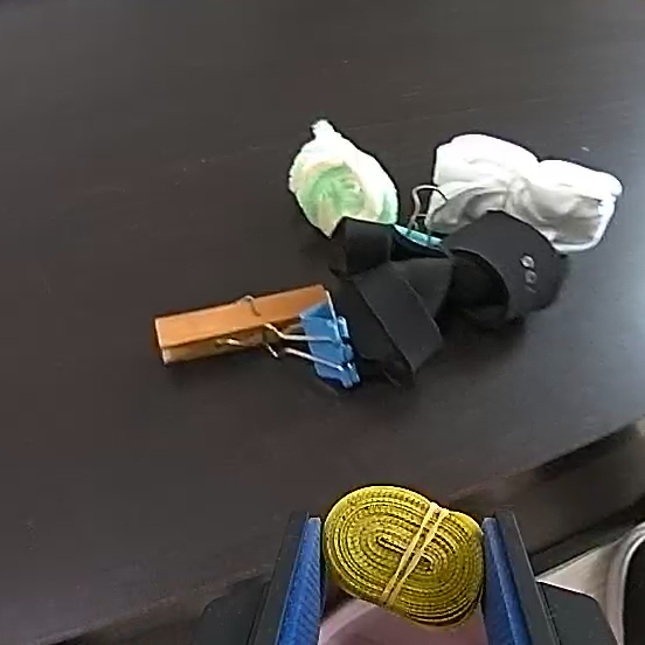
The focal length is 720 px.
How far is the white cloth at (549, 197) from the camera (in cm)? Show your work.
True size ≈ 7.1 cm
Endpoints: (433, 179), (614, 208)
Size in the image = √((614 - 433)² + (208 - 179)²) = 183 px
Depth = focal length × true size / size in the image = 720 × 7.1 / 183 = 27.9 cm
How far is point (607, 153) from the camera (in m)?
0.331
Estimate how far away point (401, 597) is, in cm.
11.5
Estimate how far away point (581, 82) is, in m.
0.361
